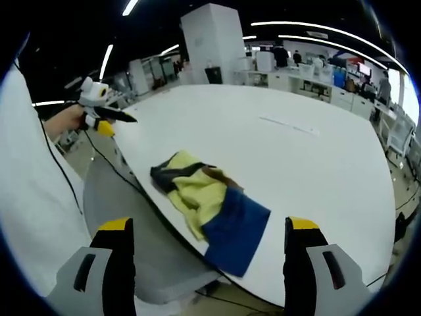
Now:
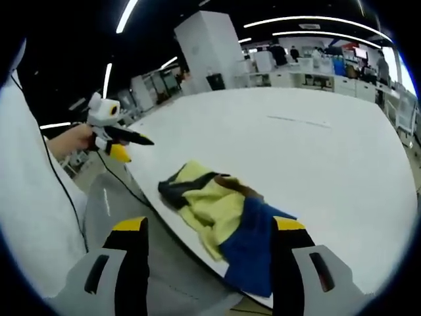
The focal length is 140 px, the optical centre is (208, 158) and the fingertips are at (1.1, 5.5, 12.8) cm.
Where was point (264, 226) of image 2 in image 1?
[242, 214]
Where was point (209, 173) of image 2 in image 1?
[198, 163]
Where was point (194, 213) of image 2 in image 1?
[181, 197]
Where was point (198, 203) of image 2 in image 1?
[186, 188]
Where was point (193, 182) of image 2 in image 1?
[182, 170]
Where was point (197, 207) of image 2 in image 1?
[185, 192]
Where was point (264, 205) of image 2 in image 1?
[243, 196]
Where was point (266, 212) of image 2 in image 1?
[245, 203]
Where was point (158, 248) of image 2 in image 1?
[147, 231]
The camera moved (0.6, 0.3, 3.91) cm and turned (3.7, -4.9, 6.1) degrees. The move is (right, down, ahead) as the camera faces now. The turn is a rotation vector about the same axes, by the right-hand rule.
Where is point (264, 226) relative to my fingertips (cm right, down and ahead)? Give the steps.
Match in image 1: (242, 214)
Lens distortion: too large to triangulate
Depth: about 20.4 cm
Right of the camera: about 9.5 cm
Down from the camera: about 11.6 cm
Offset = (right, down, depth) - fingertips = (9.5, 11.6, 20.4) - (1.1, 5.5, 12.8) = (8.4, 6.1, 7.6) cm
Between the fingers? no
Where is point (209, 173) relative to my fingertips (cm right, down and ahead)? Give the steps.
Match in image 1: (198, 163)
Lens distortion: small
Without the rotation = (198, 163) rotated by (-3.7, 4.9, -6.1) degrees = (211, 172)
Disparity in x = 211 - 209 = 2 px, too small to triangulate
Depth: about 36.8 cm
Right of the camera = (x - centre x) * depth / focal length = (209 - 208) * 36.8 / 140 = 0.3 cm
Down from the camera = (y - centre y) * depth / focal length = (173 - 158) * 36.8 / 140 = 3.9 cm
Offset = (right, down, depth) - fingertips = (0.3, 3.9, 36.8) - (1.1, 5.5, 12.8) = (-0.8, -1.6, 24.0) cm
Between the fingers? no
